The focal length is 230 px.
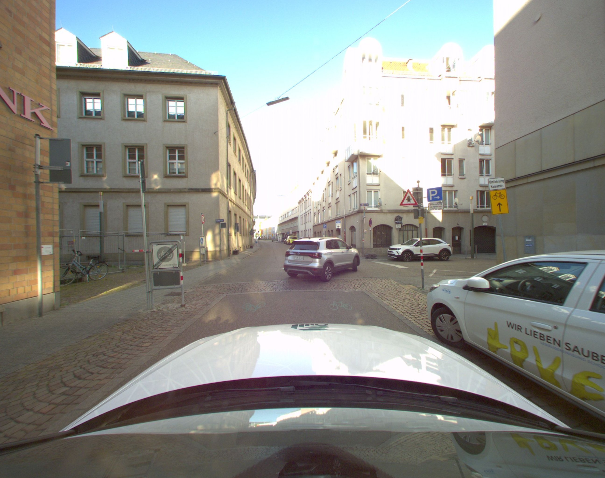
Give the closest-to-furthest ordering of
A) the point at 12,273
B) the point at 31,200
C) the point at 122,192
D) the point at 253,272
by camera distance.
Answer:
the point at 12,273 < the point at 31,200 < the point at 253,272 < the point at 122,192

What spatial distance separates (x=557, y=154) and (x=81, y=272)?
47.7 ft

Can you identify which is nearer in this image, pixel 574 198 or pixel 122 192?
pixel 574 198

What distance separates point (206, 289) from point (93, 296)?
297cm

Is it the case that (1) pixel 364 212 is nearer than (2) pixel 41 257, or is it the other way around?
(2) pixel 41 257

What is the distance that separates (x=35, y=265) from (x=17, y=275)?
0.37 metres

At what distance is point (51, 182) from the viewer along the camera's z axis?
5.12 metres

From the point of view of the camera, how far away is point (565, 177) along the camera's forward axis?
4761mm

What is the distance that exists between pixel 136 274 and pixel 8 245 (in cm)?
672

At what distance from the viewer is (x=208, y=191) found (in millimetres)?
16656

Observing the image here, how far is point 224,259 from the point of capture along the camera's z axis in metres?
17.1

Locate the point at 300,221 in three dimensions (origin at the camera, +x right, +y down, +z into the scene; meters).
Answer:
(-1.39, -3.77, 53.03)

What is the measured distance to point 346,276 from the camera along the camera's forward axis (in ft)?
29.1

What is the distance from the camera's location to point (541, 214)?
5.25 metres

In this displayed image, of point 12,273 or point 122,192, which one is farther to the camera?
point 122,192

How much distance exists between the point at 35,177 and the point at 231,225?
1629 cm

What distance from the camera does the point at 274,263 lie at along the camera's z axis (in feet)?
46.2

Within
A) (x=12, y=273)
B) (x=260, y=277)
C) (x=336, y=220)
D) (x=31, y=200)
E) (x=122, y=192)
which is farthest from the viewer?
(x=336, y=220)

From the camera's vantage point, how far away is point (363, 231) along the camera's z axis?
17835 millimetres

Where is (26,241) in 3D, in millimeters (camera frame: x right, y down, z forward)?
(-5753, 72, 4654)

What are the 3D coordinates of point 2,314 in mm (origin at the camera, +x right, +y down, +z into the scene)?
(-5669, 1418, 4220)

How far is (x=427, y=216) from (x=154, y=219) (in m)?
20.9

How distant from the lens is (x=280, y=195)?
3912 cm
